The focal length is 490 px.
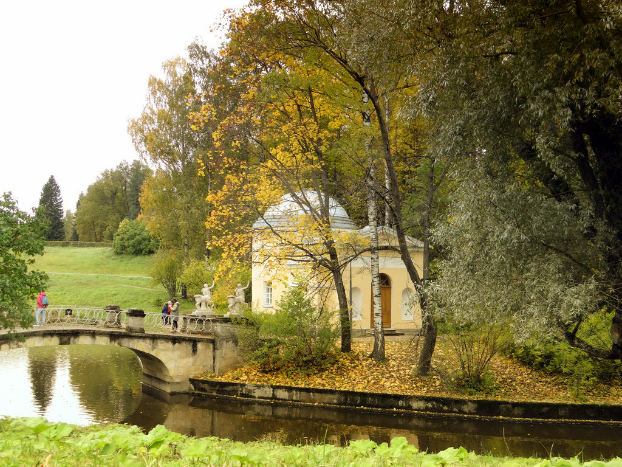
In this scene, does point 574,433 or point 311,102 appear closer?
point 574,433

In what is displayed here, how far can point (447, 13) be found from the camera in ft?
32.4

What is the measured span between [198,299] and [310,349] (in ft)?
19.9

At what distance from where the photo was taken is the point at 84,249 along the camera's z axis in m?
58.8

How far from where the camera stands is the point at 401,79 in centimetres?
1583

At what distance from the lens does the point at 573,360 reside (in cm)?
1418

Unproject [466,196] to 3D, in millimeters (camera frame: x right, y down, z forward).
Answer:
(3333, -799, 10516)

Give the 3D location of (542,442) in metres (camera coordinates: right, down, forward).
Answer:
(5.21, 4.69, 11.05)

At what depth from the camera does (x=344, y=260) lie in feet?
52.8

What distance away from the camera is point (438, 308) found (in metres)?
12.6

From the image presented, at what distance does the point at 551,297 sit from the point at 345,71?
968 cm

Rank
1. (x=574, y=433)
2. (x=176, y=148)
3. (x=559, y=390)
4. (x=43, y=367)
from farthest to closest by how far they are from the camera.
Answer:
(x=176, y=148), (x=43, y=367), (x=559, y=390), (x=574, y=433)

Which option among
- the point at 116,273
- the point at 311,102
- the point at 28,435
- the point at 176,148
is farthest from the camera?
the point at 116,273

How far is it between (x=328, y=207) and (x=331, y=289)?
3385 millimetres

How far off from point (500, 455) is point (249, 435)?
5925mm

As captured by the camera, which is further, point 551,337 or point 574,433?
point 574,433

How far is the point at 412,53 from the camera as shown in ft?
34.8

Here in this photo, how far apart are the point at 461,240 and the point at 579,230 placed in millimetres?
2459

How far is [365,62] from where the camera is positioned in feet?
37.7

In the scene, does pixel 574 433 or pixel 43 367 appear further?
pixel 43 367

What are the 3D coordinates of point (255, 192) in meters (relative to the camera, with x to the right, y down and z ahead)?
(-1.95, -1.44, 17.27)

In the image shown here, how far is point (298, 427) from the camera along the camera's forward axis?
1290 centimetres

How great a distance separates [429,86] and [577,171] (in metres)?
3.64
